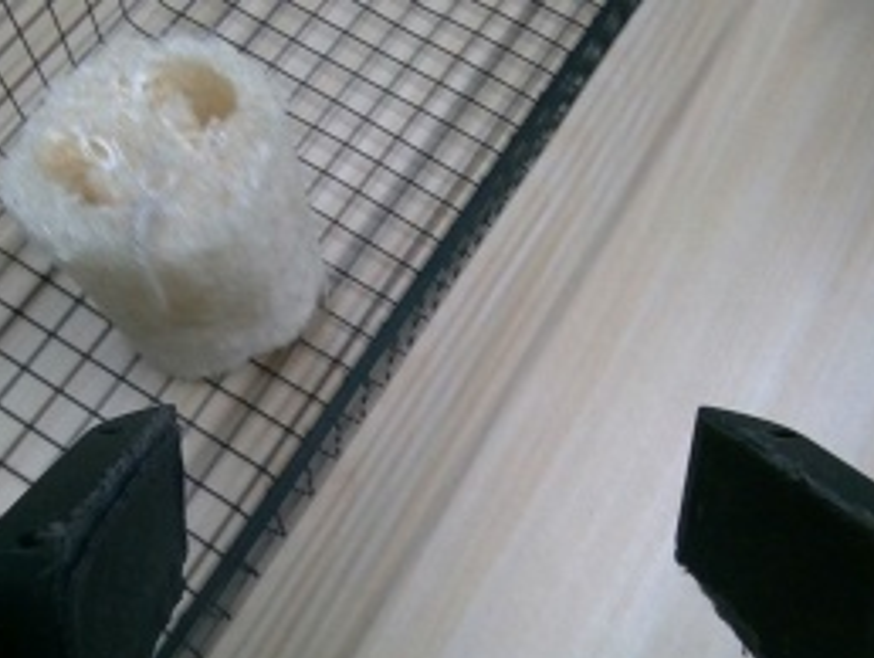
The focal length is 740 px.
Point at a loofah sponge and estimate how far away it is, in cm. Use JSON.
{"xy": [150, 181], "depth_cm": 14.7}
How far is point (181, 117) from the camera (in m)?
0.154
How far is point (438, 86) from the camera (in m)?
0.256
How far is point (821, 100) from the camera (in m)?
0.265
